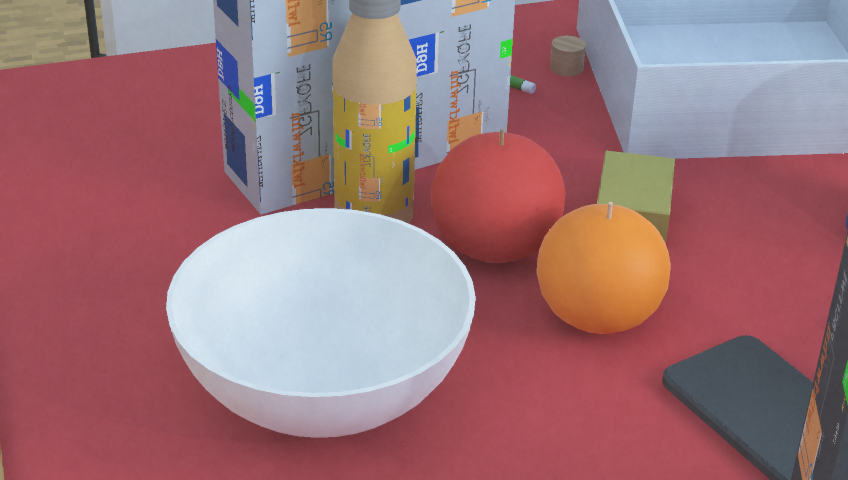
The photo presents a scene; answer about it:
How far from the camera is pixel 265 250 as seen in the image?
839 mm

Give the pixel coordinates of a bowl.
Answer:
[321, 319]

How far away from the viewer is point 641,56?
112.4 centimetres

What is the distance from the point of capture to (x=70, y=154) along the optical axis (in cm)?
99.9

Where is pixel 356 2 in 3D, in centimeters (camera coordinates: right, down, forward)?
(-3.9, -13.6, 85.3)

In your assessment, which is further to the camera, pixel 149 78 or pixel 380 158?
pixel 149 78

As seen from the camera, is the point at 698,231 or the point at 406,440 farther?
the point at 698,231

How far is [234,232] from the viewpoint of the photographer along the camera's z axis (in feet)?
2.701

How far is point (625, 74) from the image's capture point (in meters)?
1.003

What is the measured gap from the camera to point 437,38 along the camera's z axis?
3.094 ft

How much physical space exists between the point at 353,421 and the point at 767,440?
0.715 feet

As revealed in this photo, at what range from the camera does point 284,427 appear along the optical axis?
0.738 meters

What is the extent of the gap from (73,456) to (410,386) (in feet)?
0.595

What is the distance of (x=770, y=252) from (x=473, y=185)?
0.200 meters

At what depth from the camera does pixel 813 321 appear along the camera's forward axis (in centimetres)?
86.9

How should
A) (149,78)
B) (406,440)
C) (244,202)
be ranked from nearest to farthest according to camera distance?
(406,440)
(244,202)
(149,78)

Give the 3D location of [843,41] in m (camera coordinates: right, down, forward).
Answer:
(0.323, -0.153, 1.143)

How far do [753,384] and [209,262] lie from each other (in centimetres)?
30.4
